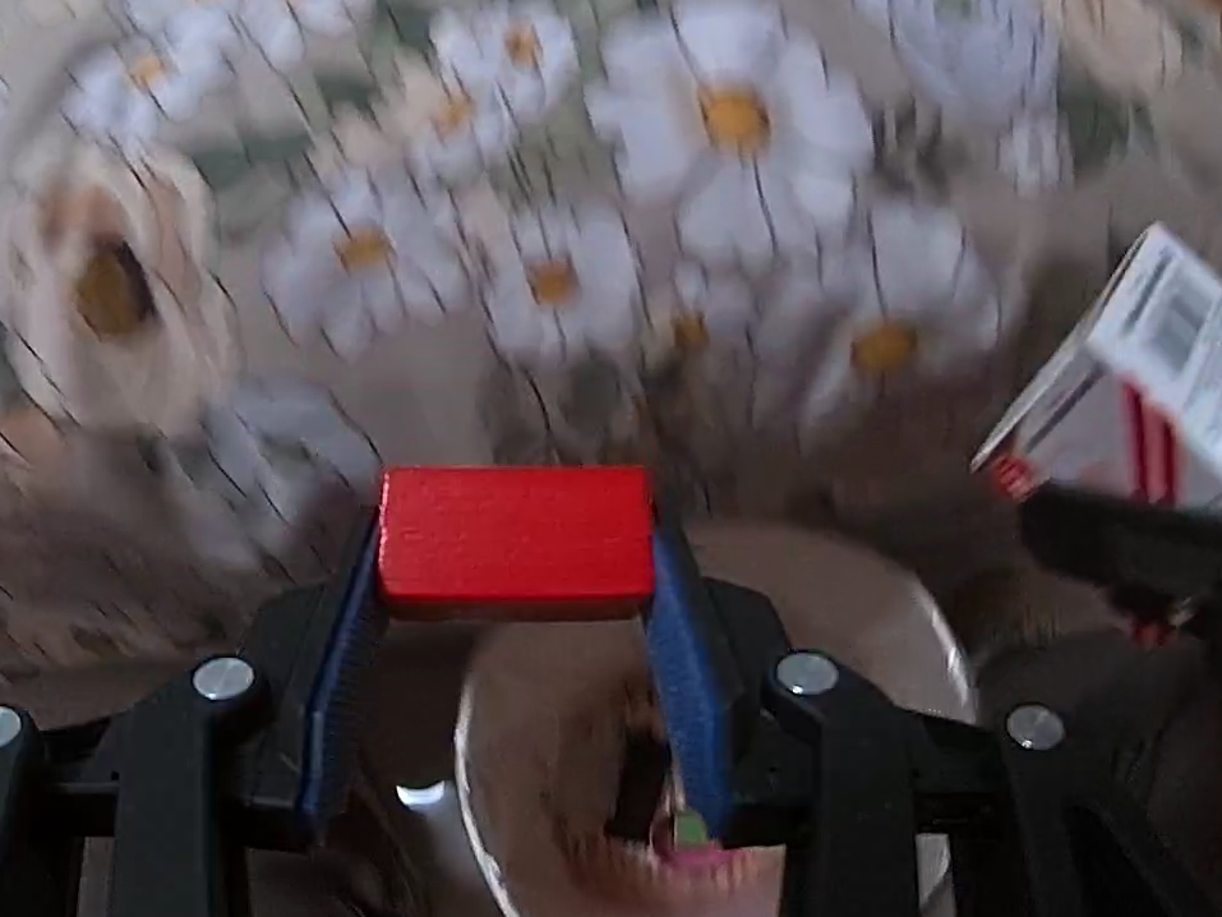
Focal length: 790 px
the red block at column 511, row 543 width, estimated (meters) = 0.02
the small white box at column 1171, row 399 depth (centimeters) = 8
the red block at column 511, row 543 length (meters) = 0.04
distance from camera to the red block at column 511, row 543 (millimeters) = 106
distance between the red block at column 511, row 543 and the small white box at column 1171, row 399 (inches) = 4
